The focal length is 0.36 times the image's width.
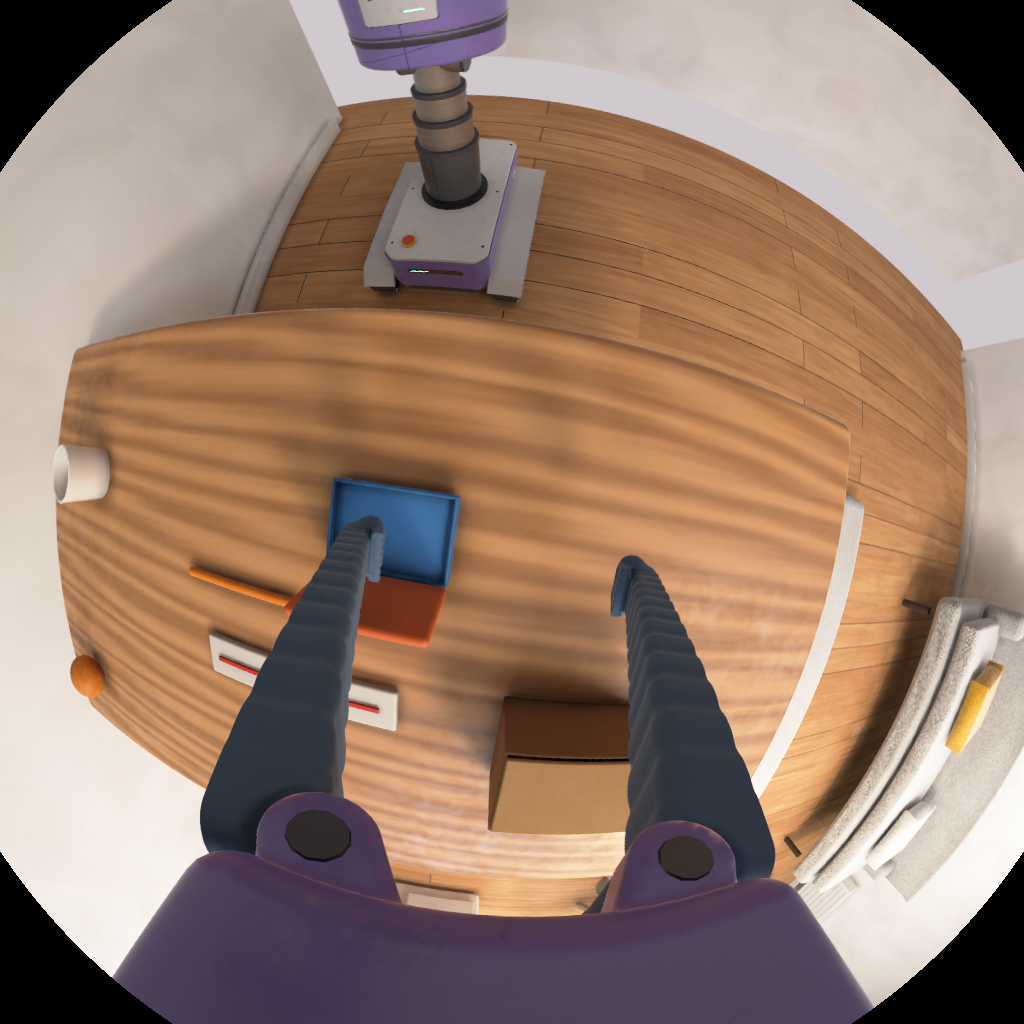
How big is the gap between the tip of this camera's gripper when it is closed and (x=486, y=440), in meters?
0.13

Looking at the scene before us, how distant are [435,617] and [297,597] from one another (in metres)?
0.12

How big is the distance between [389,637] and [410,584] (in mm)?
81

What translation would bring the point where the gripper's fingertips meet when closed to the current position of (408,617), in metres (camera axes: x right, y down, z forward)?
(-0.075, 0.044, -0.011)

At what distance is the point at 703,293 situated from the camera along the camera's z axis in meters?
1.06

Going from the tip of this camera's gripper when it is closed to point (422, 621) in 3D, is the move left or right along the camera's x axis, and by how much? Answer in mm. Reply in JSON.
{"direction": "left", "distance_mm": 63}

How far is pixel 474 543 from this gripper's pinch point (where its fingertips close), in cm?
7.4

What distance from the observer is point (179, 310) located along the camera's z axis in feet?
2.26

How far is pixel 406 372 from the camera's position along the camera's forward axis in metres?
0.35

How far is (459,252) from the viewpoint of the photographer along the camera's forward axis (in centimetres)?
80.8

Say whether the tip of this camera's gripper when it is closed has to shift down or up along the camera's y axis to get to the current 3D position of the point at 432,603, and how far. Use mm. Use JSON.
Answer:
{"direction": "down", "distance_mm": 38}

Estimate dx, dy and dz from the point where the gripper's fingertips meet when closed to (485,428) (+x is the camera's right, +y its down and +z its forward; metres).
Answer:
(-0.016, -0.125, 0.059)

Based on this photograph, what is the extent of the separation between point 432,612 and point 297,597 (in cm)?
12.1

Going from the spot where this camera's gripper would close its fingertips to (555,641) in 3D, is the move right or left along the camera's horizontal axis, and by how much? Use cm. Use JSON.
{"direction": "right", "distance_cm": 5.7}

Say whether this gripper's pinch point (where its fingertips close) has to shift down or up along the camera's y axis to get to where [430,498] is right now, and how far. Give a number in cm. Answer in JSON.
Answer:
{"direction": "up", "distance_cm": 5.6}

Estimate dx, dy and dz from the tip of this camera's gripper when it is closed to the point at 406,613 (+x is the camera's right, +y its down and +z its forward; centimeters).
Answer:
(-7.8, 4.2, -0.6)

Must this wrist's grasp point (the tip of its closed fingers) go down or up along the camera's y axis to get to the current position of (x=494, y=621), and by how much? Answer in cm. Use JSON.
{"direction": "down", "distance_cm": 7.2}

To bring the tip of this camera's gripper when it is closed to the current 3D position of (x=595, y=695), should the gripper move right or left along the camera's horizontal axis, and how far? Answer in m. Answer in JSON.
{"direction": "right", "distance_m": 0.107}

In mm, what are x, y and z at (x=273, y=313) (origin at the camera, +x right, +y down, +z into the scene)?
(-291, -242, 341)

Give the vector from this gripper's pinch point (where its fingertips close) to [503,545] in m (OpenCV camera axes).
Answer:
(0.002, -0.009, 0.069)
